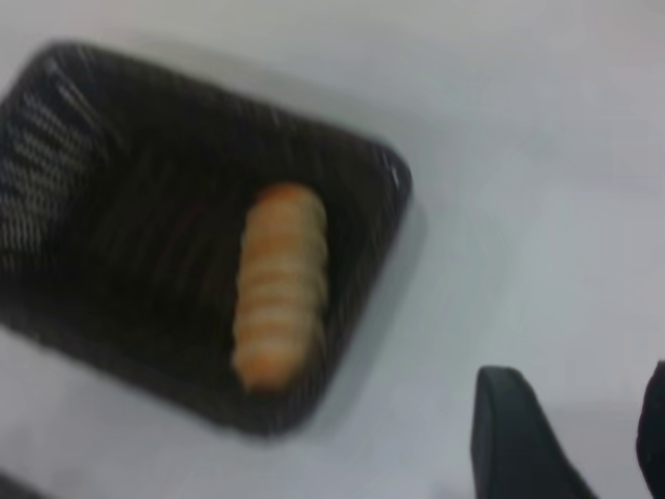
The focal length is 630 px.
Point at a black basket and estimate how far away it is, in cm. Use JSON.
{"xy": [114, 177], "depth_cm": 52.5}
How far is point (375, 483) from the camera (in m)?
0.43
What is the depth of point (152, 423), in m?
0.47
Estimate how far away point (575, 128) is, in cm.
47.0
